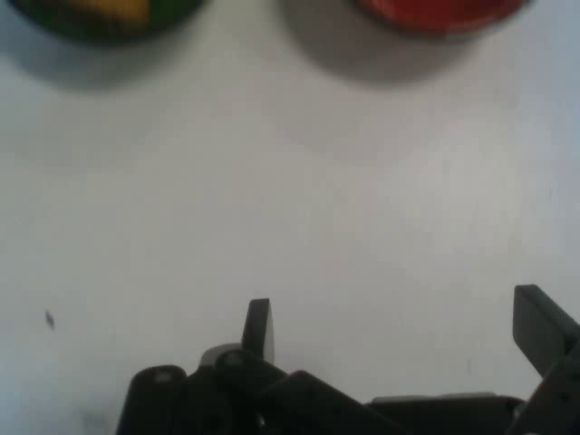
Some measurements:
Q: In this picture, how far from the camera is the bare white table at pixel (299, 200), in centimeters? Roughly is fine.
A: approximately 37 cm
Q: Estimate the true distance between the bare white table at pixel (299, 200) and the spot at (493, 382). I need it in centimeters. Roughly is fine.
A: approximately 17 cm
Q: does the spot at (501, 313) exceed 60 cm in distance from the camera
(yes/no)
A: no
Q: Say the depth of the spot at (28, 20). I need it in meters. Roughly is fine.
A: approximately 0.30 m
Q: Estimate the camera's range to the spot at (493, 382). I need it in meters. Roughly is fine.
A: approximately 0.36 m
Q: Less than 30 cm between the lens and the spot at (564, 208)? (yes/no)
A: no
